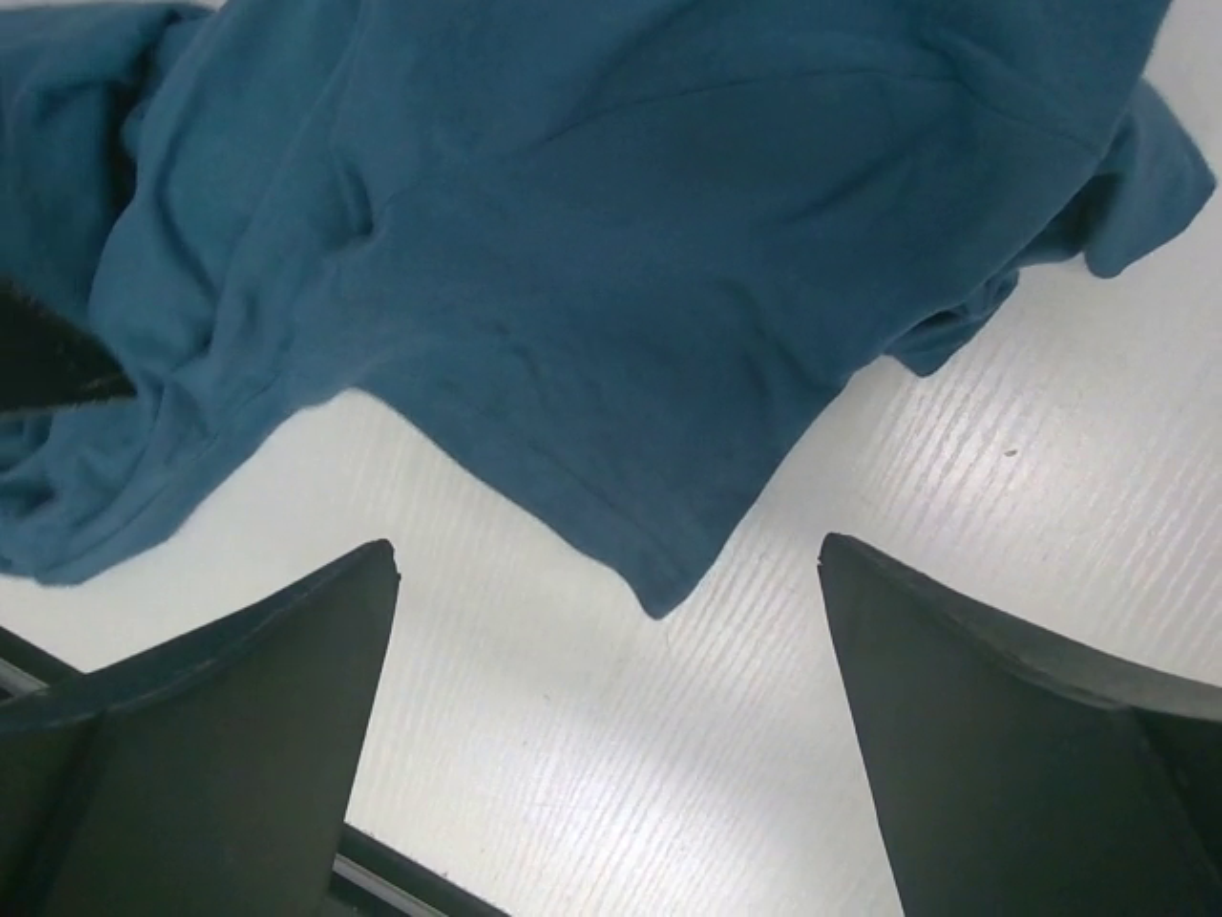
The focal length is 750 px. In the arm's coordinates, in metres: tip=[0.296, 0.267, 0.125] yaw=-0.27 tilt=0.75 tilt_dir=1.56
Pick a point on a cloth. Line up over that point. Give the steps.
Cloth: at (604, 239)
Spot straight below the gripper: (680, 465)
Error right in the image ≈ -0.023 m
Error up in the image ≈ 0.072 m
Image right, in the arm's axes = (cos(yaw), sin(yaw)) = (cos(-0.27), sin(-0.27)) = (0.964, -0.267)
Image up, in the arm's axes = (-sin(yaw), cos(yaw)) = (0.267, 0.964)
Move = error right × image right + error up × image up = -0.023 × (0.964, -0.267) + 0.072 × (0.267, 0.964) = (-0.003, 0.076) m
New position = tip + move = (0.296, 0.267) + (-0.003, 0.076) = (0.293, 0.343) m
Distance to move = √((-0.003)² + 0.076²) = 0.076 m
Already lined up (within 0.02 m)? 0.076 ≥ 0.02, so no
